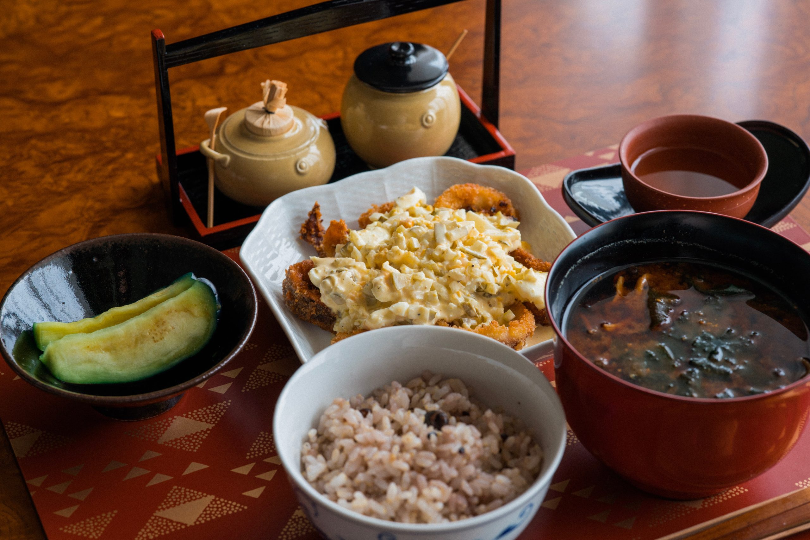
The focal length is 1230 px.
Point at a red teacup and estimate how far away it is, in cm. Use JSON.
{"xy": [692, 165], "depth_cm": 66.6}
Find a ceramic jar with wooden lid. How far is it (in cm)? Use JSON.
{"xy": [270, 149], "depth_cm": 68.6}
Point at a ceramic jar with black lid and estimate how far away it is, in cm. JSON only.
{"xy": [400, 104], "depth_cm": 70.4}
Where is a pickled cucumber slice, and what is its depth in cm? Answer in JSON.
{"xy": [137, 342], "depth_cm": 57.6}
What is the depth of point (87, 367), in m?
0.563
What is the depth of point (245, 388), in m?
0.604
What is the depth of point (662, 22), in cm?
88.9
